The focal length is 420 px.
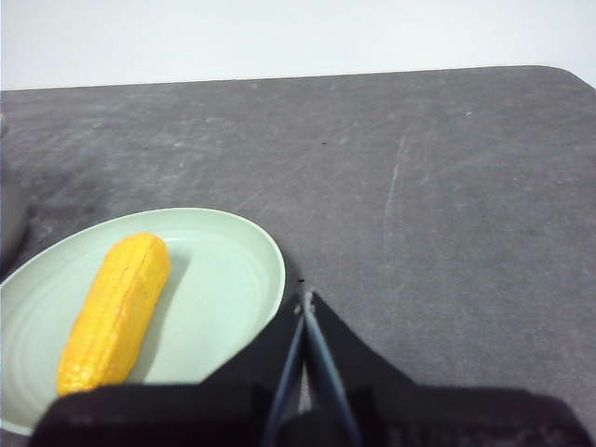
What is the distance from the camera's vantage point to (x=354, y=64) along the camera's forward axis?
0.736m

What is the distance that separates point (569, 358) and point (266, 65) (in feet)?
2.149

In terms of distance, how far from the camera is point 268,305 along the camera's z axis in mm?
275

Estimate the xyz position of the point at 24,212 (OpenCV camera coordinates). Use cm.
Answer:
(-23.4, -0.8, 35.2)

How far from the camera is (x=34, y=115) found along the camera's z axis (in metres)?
0.670

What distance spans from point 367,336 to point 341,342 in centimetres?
17.9

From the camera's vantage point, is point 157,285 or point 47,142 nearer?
point 157,285

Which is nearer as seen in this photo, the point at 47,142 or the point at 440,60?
the point at 47,142

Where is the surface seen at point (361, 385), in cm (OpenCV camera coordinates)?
(1.0, 3.0, 7.9)

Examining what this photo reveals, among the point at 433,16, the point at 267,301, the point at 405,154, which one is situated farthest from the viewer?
the point at 433,16

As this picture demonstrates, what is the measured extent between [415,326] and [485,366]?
0.046m

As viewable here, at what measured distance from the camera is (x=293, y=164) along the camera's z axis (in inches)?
18.49

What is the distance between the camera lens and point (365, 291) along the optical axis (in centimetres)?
29.9

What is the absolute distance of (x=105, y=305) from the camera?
0.248 metres

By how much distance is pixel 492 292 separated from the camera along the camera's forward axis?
0.289 metres

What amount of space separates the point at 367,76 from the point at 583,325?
561mm

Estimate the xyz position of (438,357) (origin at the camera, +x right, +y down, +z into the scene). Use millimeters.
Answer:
(79, 80, 250)

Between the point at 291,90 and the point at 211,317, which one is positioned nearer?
the point at 211,317

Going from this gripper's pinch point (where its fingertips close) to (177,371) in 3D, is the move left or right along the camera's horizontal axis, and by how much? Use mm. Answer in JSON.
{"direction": "left", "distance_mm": 76}

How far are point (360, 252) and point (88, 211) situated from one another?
272 millimetres

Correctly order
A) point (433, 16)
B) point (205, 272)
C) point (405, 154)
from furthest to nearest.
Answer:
1. point (433, 16)
2. point (405, 154)
3. point (205, 272)

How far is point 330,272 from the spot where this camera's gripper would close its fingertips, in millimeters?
185

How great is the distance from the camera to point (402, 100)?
2.014ft

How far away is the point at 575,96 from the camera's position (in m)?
0.577

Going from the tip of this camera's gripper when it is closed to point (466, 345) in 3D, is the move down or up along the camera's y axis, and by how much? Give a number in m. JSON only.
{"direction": "down", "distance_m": 0.049}

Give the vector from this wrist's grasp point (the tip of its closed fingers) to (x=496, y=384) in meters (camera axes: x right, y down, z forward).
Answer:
(0.106, 0.064, 0.100)

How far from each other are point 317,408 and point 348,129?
1.540ft
